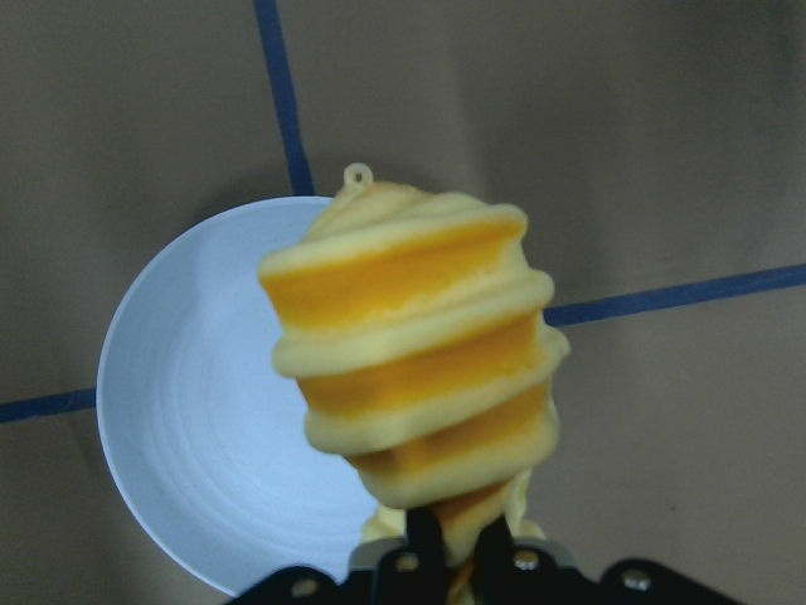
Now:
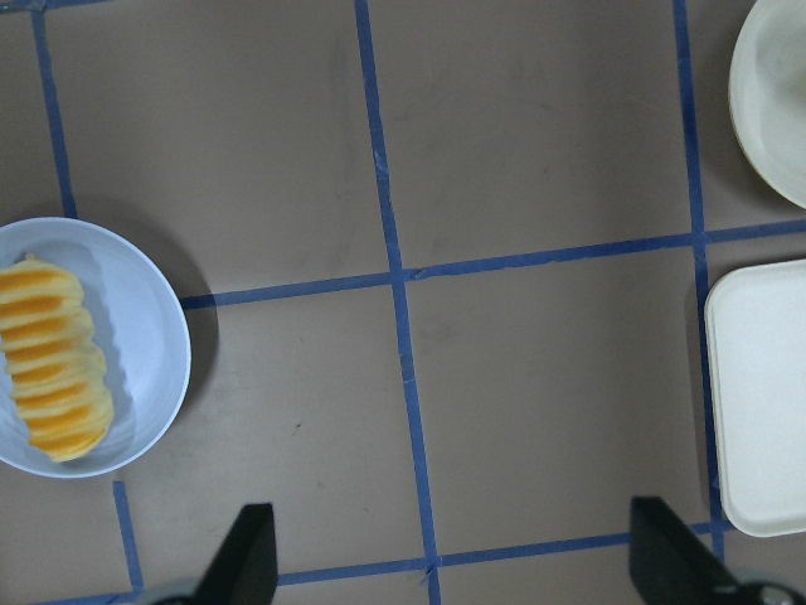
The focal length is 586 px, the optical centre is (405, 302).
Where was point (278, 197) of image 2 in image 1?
[661, 138]
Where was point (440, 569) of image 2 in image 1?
out of view
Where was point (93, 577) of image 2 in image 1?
out of view
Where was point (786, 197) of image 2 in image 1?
out of view
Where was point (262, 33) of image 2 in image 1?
out of view
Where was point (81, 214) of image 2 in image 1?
[320, 187]
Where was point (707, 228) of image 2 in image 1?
out of view
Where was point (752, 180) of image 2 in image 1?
out of view
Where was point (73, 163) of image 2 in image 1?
[306, 99]
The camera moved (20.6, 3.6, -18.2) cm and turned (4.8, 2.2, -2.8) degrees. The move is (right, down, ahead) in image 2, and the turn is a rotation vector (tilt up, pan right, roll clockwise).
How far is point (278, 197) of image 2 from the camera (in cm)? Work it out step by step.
Match in image 1: (661, 138)
Lens distortion: small
Without the rotation = (661, 138) rotated by (-4.8, -2.2, 2.8) degrees = (636, 204)
Shift in x = 636 - 278 = 358 px
Pixels from centre = 636 - 405 = 231 px
Depth = (focal length · move right - pixels from centre · move ahead) / shift = (586 · 20.6 - 231 · (-18.2)) / 358 = (12071.6 - (-4204.2)) / 358 = 16275.8 / 358 = 45.5 cm
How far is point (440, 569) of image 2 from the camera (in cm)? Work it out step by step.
Match in image 1: out of view, so can't triangulate
Depth by eye ≈ 48.8 cm
